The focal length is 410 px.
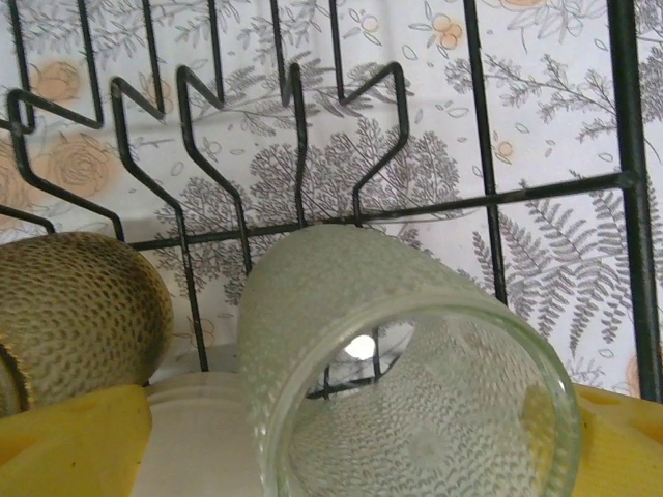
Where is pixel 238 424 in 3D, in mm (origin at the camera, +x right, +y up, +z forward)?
(-35, -65, 149)

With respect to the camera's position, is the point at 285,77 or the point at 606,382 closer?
the point at 285,77

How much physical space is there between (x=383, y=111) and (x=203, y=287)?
12.5 cm

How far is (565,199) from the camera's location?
0.22m

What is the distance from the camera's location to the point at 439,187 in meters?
0.21

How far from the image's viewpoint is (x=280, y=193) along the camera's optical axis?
0.20m

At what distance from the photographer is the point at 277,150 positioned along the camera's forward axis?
0.650ft

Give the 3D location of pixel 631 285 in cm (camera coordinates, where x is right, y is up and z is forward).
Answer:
(7.3, -0.9, 9.9)

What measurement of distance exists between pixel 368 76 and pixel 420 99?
1.14 inches

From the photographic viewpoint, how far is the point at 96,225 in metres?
0.19

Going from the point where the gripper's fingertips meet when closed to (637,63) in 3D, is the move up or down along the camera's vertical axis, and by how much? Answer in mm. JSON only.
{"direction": "up", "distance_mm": 78}

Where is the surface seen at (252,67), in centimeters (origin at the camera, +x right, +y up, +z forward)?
(-4.0, 8.7, 19.4)

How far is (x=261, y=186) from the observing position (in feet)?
0.65

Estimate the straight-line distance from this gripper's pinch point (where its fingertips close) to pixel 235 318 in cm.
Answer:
11.9

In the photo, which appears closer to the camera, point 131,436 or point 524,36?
point 131,436

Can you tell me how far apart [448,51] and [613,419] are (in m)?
0.19

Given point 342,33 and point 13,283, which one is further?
point 342,33

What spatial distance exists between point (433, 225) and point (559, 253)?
0.243 ft

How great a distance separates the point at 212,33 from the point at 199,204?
0.08 metres

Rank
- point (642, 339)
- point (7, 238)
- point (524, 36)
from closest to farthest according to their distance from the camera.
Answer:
point (642, 339), point (7, 238), point (524, 36)

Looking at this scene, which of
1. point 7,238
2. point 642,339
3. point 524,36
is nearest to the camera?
point 642,339

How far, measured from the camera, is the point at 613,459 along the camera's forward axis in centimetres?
6.8

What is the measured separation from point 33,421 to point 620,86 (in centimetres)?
14.2

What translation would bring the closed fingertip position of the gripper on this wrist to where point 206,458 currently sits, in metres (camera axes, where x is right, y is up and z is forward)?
(-0.045, -0.036, 0.044)

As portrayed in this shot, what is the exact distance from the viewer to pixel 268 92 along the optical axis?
0.642 ft

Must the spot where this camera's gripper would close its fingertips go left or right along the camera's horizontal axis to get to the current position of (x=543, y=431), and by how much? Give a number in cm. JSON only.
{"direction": "right", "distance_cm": 4.5}

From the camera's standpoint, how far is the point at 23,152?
10.8 centimetres
